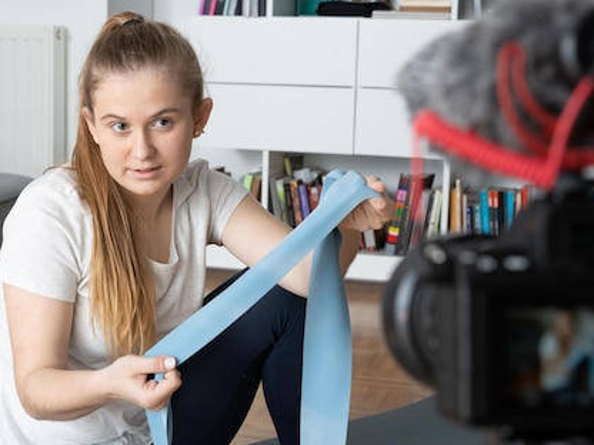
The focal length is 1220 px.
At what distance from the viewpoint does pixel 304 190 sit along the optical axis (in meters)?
4.03

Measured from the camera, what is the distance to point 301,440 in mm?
1667

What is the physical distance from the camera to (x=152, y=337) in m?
1.68

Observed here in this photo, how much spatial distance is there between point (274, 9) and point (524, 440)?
137 inches

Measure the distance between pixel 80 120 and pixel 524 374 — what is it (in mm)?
1191

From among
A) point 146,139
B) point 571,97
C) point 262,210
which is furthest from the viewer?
point 262,210

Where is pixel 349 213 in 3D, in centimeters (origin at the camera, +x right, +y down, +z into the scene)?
(7, -1, 161)

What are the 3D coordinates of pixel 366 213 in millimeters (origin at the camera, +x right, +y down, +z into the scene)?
(92, -12, 1629)

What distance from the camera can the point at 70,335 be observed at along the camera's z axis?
1.61m

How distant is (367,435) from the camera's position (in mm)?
2472

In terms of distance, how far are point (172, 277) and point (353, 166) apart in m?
2.61

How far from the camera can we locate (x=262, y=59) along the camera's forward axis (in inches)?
153

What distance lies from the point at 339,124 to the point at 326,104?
75 mm

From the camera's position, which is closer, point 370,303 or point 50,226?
point 50,226

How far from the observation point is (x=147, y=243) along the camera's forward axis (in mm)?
1730

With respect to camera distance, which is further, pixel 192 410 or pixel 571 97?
pixel 192 410

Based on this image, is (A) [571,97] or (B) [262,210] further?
(B) [262,210]

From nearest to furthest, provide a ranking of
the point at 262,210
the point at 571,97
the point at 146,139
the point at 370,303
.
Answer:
the point at 571,97
the point at 146,139
the point at 262,210
the point at 370,303

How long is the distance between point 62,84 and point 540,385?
399cm

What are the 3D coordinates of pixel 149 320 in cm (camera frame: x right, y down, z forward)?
(-20, 13, 166)

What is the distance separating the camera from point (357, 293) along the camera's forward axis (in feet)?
12.8

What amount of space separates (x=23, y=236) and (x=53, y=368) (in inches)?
7.7

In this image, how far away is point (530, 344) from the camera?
541mm
